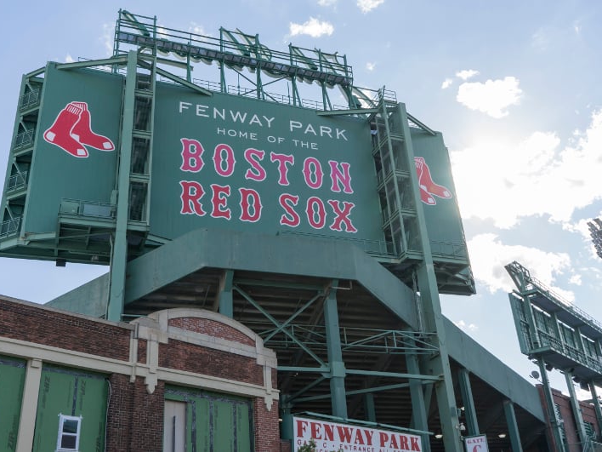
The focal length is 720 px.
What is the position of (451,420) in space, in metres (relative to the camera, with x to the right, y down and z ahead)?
(7.36, 9.55, 35.38)

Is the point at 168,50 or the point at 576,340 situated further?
the point at 576,340

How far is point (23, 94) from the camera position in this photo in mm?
39429

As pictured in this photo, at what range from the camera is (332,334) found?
33.6 metres

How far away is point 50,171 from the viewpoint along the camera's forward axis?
36.2 metres

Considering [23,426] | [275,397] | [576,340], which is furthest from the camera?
[576,340]

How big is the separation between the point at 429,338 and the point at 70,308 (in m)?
19.2

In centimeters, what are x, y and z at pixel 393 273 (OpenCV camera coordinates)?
(527, 272, 4122)

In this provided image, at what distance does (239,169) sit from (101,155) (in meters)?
7.53

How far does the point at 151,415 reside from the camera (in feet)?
70.2

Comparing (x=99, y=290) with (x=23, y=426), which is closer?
(x=23, y=426)

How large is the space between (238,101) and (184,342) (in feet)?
74.9

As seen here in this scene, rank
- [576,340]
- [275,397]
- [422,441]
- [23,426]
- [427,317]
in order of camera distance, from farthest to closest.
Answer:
1. [576,340]
2. [427,317]
3. [422,441]
4. [275,397]
5. [23,426]

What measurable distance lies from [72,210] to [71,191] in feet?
4.80

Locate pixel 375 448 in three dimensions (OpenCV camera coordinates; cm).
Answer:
(294, 877, 2849)

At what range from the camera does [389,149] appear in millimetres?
42878

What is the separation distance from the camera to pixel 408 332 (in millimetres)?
37441

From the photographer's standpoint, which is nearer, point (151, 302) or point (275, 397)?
point (275, 397)

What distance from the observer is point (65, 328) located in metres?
20.6

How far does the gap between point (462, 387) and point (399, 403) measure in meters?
7.27

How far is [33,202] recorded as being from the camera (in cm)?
3527

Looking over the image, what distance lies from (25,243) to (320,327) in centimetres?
1493

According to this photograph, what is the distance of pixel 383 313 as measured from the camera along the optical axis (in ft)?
124
